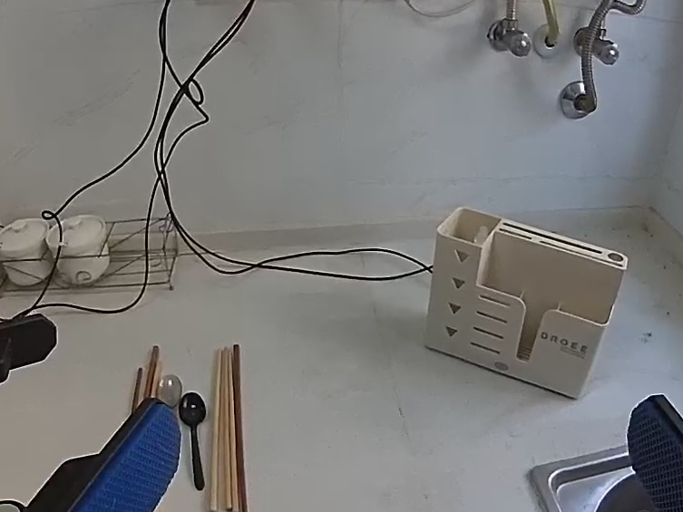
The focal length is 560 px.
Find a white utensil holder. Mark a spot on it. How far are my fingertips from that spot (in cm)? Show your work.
Where the fingertips would meet: pixel (407, 403), depth: about 12.9 cm
White utensil holder: pixel (524, 299), depth: about 63.5 cm
Forward = object depth - fingertip depth = 63.5 - 12.9 = 50.6 cm
Right of the fingertips: about 14.0 cm
Down from the fingertips: about 2.1 cm
Straight-line distance = sqrt(forward^2 + right^2 + down^2) = sqrt(50.6^2 + 14.0^2 + 2.1^2) = 52.5 cm
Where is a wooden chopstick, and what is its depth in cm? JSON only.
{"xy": [237, 344], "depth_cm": 68.9}
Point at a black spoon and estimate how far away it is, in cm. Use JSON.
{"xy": [191, 405], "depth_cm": 57.2}
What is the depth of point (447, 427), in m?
0.596
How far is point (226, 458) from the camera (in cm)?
53.2
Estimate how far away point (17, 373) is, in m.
0.601
